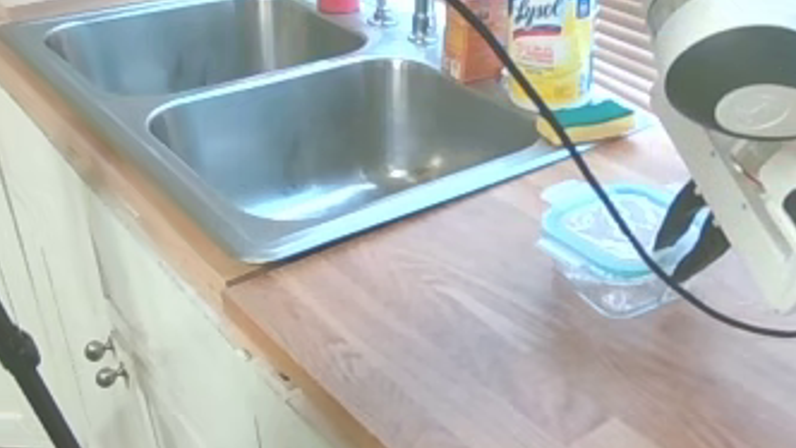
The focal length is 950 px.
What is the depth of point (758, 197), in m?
0.643
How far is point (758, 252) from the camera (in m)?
0.650
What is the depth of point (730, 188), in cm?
66.3
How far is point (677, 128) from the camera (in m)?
0.703
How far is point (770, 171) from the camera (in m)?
0.590
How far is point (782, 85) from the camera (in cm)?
47.8
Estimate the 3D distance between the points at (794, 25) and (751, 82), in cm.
3.5
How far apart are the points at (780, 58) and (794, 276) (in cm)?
19.6
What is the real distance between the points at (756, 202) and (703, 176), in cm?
5.3
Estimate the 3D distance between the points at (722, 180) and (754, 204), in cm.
3.2
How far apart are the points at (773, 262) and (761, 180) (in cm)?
6.8
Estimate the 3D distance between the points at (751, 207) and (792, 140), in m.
0.130
